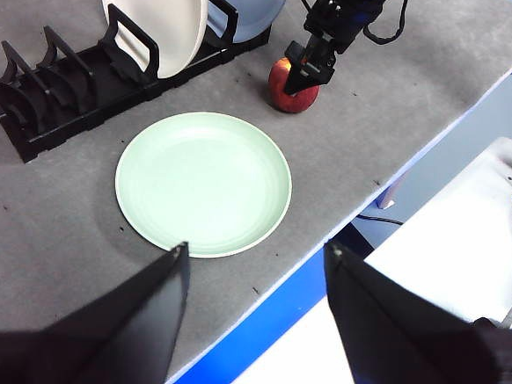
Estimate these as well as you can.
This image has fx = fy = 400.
fingertips to the apple at pixel [298, 102], forward component along the approach axis only, in centimetres? Leave out the unit.
43.6
Is the gripper more to the left than the apple at pixel [298, 102] is?
yes
Depth estimate for the green plate at pixel [203, 181], please. Use centimetres. Leave out the unit.
47.7
